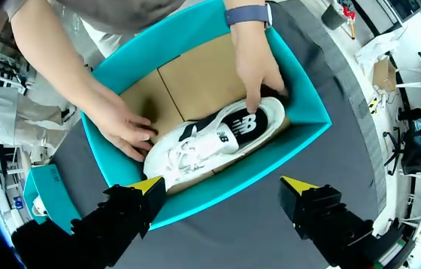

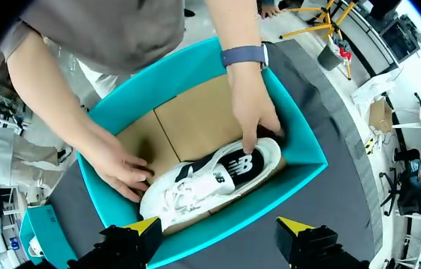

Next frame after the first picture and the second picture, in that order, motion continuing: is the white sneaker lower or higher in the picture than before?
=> lower
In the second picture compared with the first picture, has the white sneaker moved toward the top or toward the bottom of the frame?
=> toward the bottom
